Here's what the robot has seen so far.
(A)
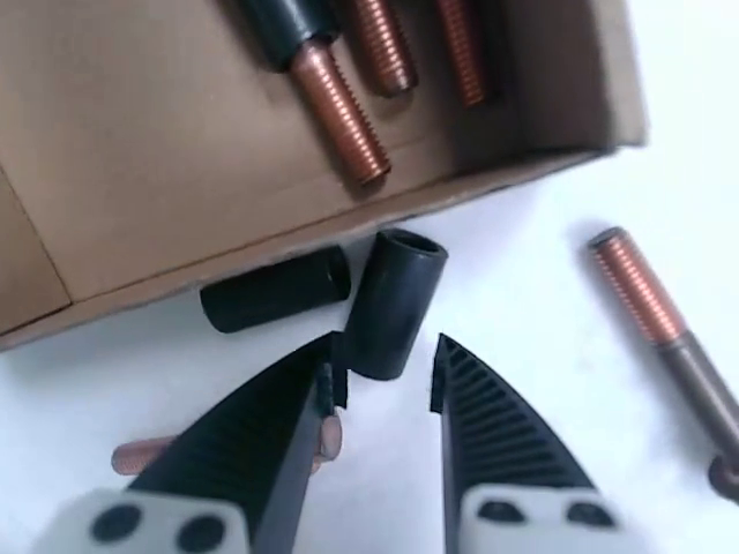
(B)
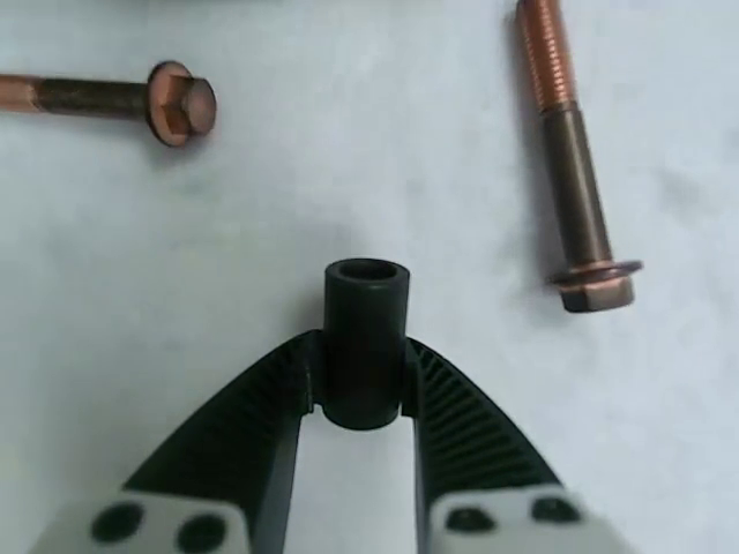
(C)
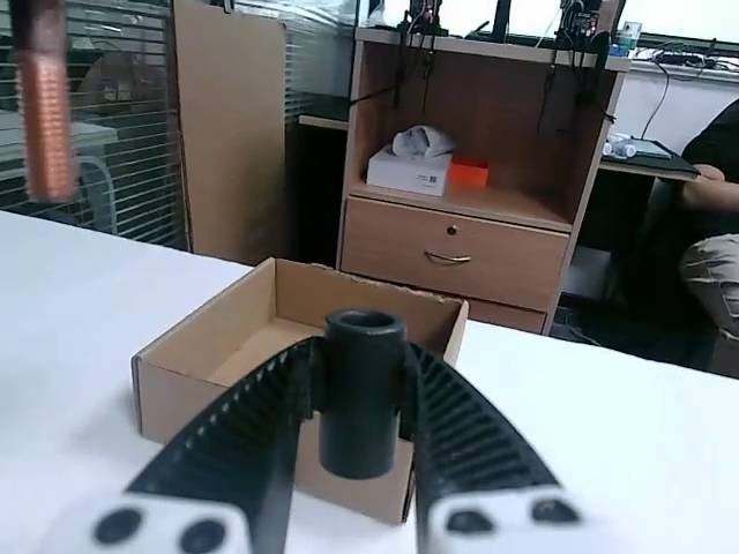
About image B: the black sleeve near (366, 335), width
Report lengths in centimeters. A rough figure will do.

2

